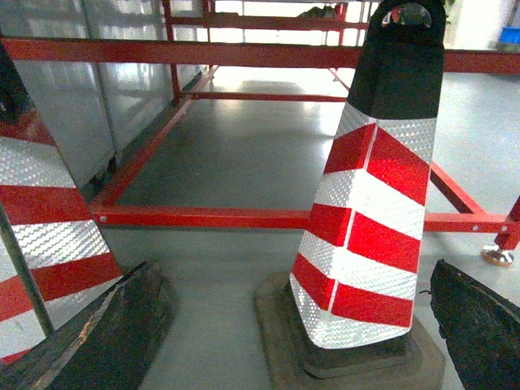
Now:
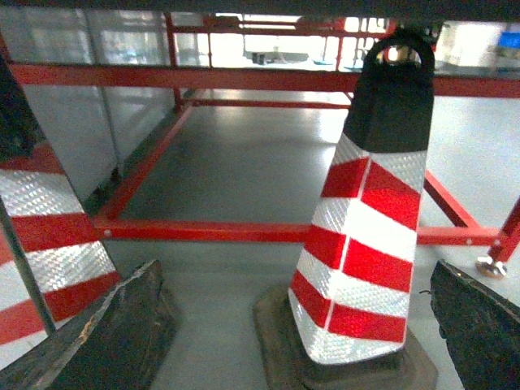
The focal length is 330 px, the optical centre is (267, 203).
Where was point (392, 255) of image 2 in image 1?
[399, 231]
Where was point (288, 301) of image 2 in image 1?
[289, 286]
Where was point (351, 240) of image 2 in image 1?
[356, 214]
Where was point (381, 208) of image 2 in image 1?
[388, 179]
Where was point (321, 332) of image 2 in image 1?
[324, 315]
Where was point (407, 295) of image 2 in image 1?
[414, 276]
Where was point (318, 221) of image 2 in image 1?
[321, 199]
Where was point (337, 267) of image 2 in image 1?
[342, 244]
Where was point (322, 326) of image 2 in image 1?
[326, 308]
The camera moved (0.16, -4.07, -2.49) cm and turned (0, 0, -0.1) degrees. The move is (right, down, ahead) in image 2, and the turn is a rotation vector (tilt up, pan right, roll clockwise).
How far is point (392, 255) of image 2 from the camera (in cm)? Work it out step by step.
Match in image 1: (399, 231)
Lens distortion: small
With the camera's turn undone = (399, 231) rotated by (0, 0, 0.1) degrees = (399, 231)
Parallax in y = 231 − 255 = -24 px
Pixels from centre = 231 − 203 = 28 px
Depth = (focal length × move down − pixels from centre × move ahead) / parallax = (330 × (-4.07) − 28 × (-2.49)) / (-24) = (-1343.1 − (-69.72)) / (-24) = -1273.38 / (-24) = 53.1 cm
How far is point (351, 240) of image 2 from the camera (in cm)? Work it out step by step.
Match in image 1: (356, 214)
Lens distortion: small
With the camera's turn undone = (356, 214) rotated by (0, 0, 0.1) degrees = (356, 214)
Parallax in y = 214 − 240 = -26 px
Pixels from centre = 214 − 203 = 11 px
Depth = (focal length × move down − pixels from centre × move ahead) / parallax = (330 × (-4.07) − 11 × (-2.49)) / (-26) = (-1343.1 − (-27.39)) / (-26) = -1315.71 / (-26) = 50.6 cm
